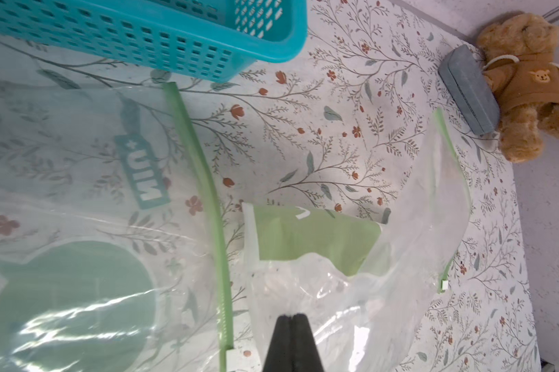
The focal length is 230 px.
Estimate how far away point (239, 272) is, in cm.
23.1
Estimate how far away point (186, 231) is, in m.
0.214
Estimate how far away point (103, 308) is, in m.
0.183
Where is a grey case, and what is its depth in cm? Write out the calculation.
Position in the image: (469, 88)
Endpoints: (450, 52), (497, 133)
Size in pixels = √((497 - 450)² + (133 - 52)²) = 94 px
Actual size ≈ 17.4 cm
Distance = focal length × actual size / size in pixels = 230 × 17.4 / 94 = 42.6 cm
